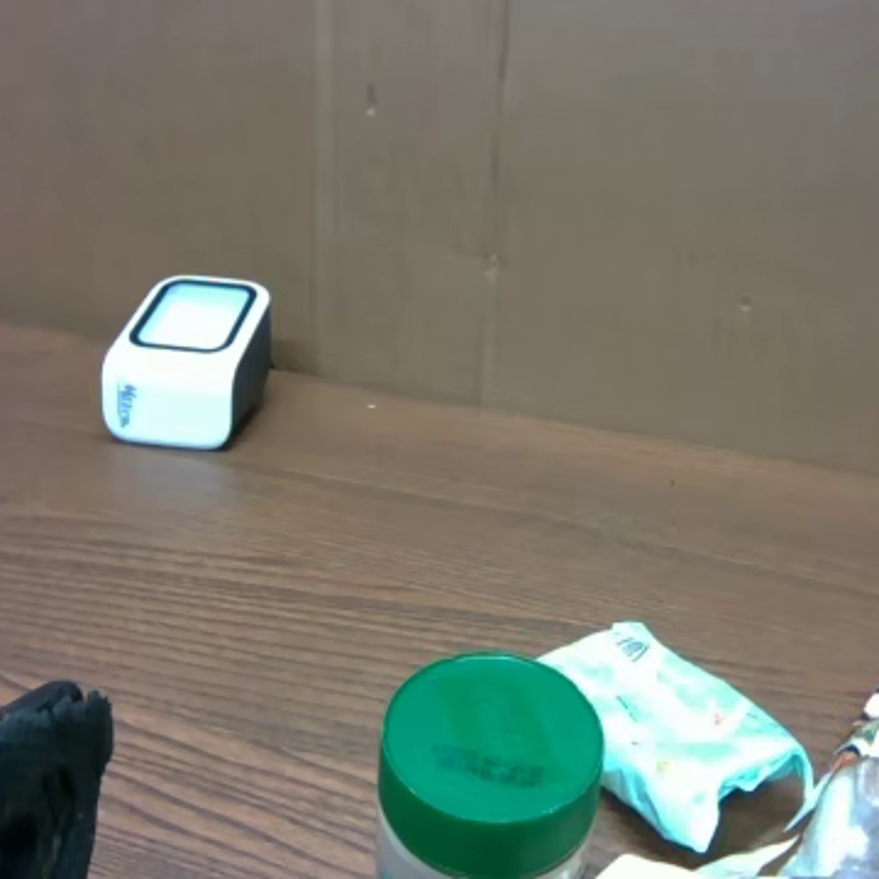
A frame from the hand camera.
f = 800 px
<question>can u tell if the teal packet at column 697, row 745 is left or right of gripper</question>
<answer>right</answer>
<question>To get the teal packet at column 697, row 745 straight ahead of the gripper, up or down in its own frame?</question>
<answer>down</answer>
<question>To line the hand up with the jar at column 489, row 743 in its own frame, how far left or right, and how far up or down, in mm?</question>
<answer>7 mm to the left; 101 mm down</answer>
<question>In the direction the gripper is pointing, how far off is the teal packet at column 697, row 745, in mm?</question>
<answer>roughly 155 mm</answer>
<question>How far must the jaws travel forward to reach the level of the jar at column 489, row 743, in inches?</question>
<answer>roughly 3.8 in</answer>
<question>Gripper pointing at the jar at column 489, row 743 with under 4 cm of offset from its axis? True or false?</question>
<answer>false</answer>
